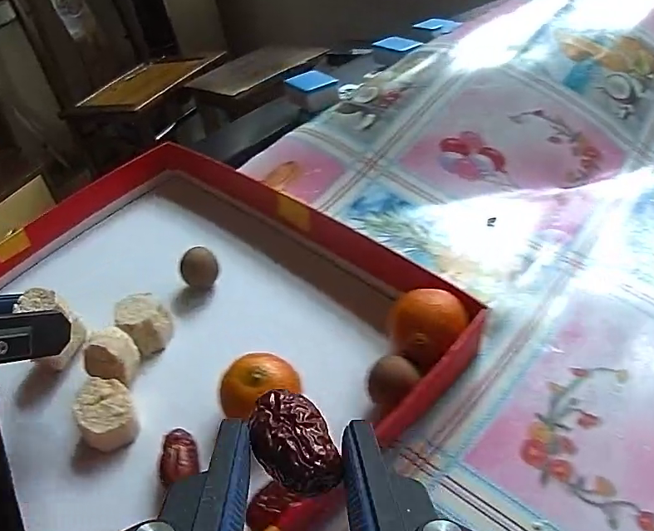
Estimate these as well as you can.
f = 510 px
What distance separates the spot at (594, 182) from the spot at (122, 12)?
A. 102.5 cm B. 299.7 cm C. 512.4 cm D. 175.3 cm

D.

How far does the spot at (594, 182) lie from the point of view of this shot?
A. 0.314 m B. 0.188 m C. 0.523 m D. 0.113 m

A.

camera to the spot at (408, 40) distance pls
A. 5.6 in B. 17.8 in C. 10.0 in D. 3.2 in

B.

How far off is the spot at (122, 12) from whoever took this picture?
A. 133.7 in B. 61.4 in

B.

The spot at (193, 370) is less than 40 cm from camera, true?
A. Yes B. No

A.

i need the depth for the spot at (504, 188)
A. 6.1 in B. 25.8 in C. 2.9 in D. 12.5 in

D.

